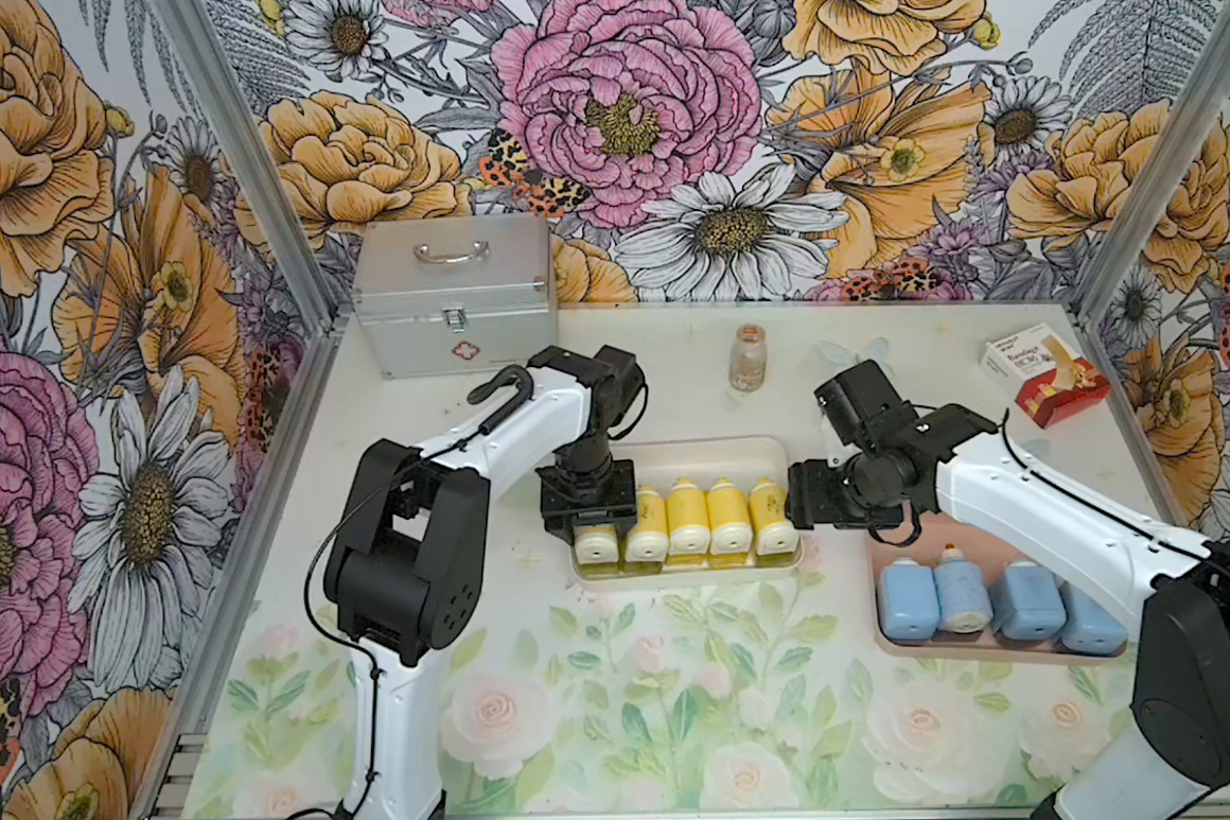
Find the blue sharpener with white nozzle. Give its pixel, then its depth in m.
(963, 598), 0.846 m
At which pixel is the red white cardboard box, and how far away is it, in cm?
(1054, 385), 109.3 cm
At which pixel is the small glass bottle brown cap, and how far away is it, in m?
(748, 370), 1.118 m
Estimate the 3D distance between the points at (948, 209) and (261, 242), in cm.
96.1
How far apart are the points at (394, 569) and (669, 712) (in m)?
0.423
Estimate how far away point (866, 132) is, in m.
1.053
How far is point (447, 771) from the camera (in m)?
0.819
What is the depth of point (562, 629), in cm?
91.2
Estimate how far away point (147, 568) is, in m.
0.865
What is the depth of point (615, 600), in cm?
93.6
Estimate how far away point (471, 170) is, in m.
1.094
